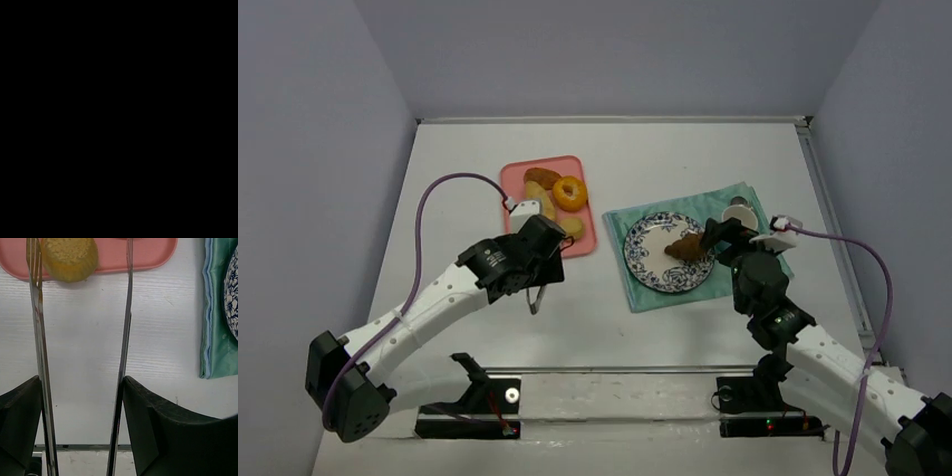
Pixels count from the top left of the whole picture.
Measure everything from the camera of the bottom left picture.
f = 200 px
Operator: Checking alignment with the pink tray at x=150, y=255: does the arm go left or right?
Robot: right
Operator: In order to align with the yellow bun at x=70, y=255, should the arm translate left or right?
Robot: left
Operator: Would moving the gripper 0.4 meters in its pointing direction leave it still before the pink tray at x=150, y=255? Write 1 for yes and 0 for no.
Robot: 0
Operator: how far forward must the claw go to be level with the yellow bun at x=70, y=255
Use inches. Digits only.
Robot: 4.8
